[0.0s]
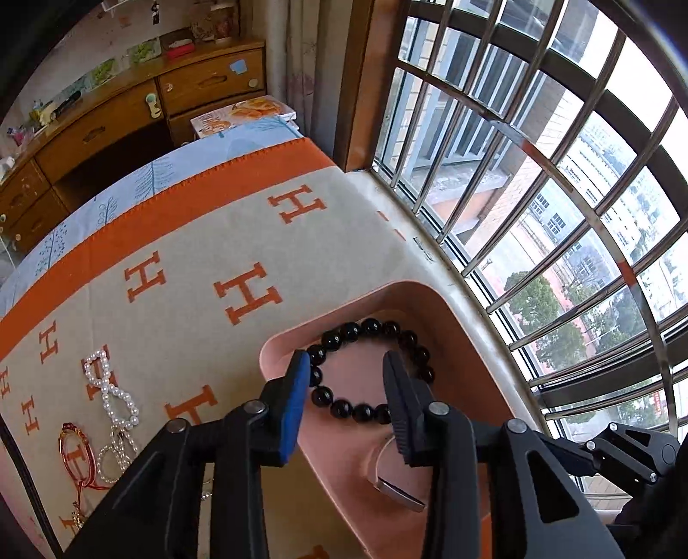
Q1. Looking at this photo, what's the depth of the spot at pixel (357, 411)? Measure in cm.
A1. 17.3

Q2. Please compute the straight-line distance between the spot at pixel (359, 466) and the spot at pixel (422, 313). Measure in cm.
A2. 12.4

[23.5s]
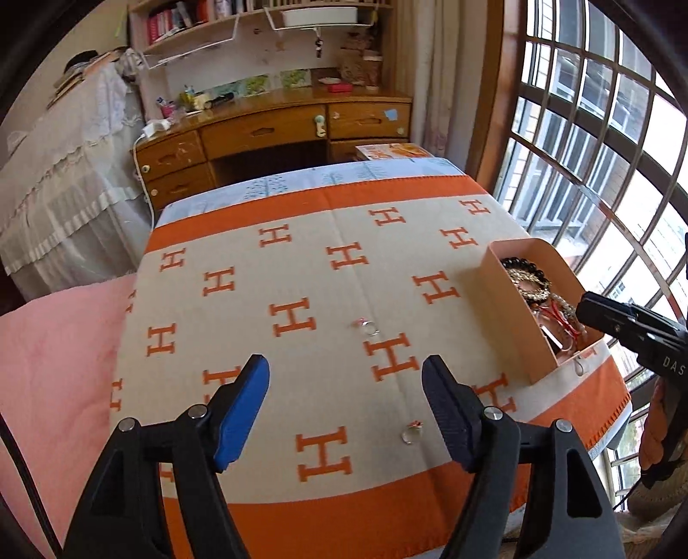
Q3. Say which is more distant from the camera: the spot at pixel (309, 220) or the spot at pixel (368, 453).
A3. spot at pixel (309, 220)

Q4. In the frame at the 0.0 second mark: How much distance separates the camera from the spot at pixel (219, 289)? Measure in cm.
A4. 21.0

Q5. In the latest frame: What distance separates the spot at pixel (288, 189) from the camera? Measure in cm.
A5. 46.4

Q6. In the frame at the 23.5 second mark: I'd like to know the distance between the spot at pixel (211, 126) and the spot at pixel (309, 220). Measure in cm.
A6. 78.1

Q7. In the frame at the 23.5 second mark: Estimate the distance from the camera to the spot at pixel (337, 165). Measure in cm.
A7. 52.3

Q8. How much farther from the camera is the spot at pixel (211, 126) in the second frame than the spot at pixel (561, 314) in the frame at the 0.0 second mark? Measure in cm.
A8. 32.3

